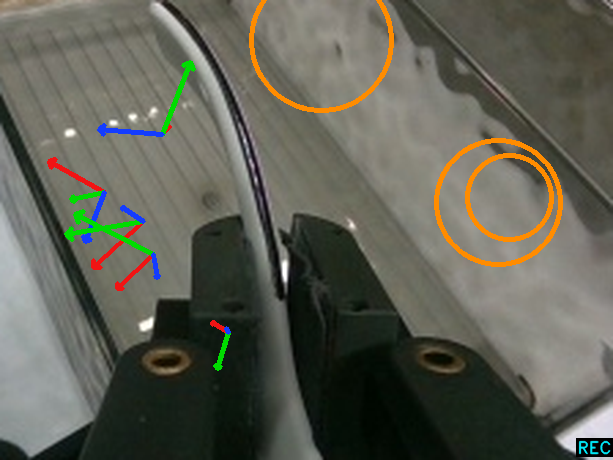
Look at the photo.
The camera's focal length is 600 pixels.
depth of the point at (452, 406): 6.6 centimetres.
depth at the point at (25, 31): 26.3 centimetres.
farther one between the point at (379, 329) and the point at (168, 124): The point at (168, 124).
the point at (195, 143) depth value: 25.5 centimetres.
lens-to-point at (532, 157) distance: 20.7 centimetres.
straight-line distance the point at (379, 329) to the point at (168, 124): 20.0 centimetres.
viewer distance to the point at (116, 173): 23.3 centimetres.
